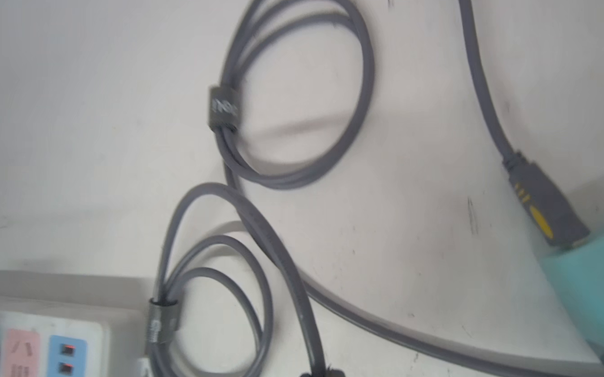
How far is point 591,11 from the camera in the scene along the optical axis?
0.146 meters

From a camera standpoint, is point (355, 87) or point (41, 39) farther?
point (41, 39)

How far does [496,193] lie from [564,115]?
43 millimetres

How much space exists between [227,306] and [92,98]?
0.198 m

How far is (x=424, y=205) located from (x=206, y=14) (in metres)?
0.194

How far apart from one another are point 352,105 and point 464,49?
0.196 feet

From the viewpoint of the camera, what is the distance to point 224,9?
0.221m

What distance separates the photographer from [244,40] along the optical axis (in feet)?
0.673

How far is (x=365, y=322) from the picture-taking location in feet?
0.478

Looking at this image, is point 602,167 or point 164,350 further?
point 164,350

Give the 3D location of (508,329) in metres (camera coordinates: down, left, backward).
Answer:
(0.058, -0.090, -0.129)

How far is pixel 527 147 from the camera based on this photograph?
0.142 metres

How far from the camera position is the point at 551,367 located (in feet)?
0.400

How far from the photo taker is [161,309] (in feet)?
0.566

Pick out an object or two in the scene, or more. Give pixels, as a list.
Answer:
- grey cable (284, 262)

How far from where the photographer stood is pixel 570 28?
147 mm

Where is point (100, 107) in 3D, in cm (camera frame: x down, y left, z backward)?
(-5.9, 16.0, -24.3)
